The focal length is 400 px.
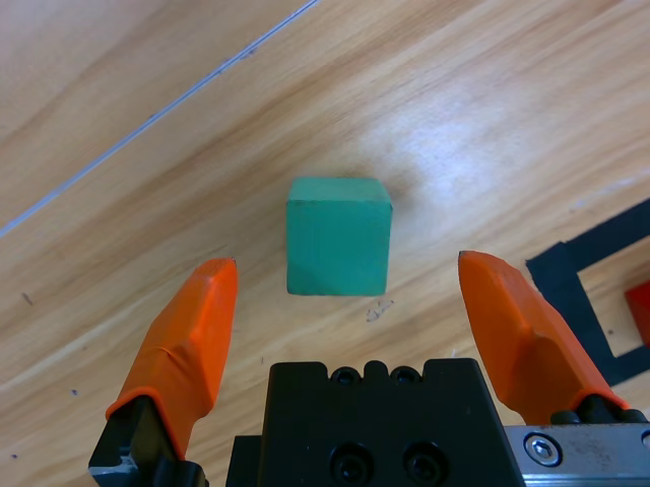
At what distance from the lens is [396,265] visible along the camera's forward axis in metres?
0.203

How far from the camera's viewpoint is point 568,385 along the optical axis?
3.44 inches

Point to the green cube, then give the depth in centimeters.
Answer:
[337,236], 15.4 centimeters

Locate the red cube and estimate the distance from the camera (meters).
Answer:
(640,309), 0.204 meters

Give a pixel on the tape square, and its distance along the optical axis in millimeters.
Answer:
(599,255), 200 millimeters

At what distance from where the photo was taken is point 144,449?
0.249ft

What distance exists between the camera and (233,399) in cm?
23.5

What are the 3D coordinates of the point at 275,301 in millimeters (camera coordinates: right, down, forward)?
(-25, 29, 211)

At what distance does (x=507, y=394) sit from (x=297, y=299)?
12.2 centimetres

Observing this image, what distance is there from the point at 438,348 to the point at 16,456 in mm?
272

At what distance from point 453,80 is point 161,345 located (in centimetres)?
15.4

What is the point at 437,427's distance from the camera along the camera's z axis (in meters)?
0.064

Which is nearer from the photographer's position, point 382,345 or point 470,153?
point 470,153

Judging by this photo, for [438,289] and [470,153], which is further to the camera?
[438,289]

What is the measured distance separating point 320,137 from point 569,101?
110 mm

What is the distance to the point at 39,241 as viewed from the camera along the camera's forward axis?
7.82 inches

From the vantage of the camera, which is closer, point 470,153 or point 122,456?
point 122,456

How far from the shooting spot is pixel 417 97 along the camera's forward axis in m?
0.173

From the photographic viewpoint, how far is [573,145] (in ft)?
0.592

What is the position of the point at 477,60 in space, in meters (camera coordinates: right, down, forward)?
(0.065, -0.079, 0.168)
